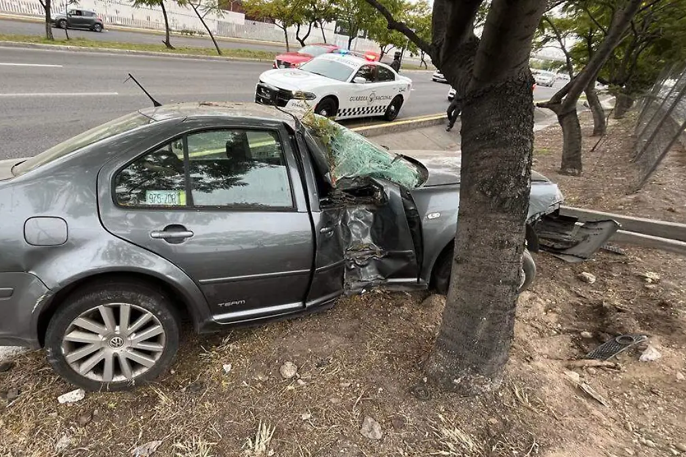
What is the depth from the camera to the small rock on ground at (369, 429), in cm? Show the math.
Edges: (370, 417), (371, 439)
Real size across the view ≈ 11.5 cm
Size in the image = √((371 - 370)² + (439 - 417)²) = 22 px
Focal length ≈ 420 px
Distance = focal length · real size / size in the image = 420 · 11.5 / 22 = 219.5 cm
